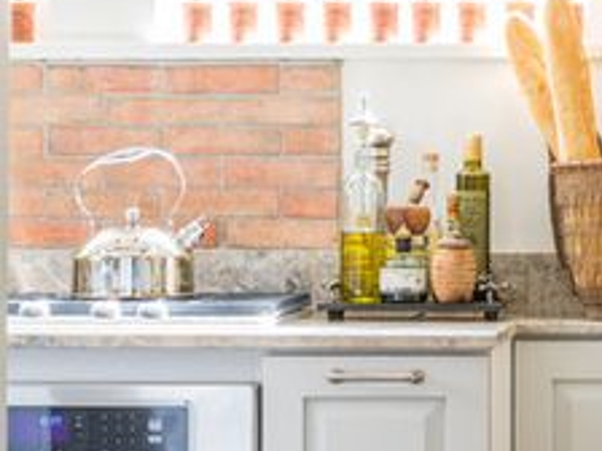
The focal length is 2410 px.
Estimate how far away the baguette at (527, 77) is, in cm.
465.2
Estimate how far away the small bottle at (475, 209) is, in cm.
473.4
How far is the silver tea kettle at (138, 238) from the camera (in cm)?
465.6
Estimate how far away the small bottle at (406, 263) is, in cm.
456.6
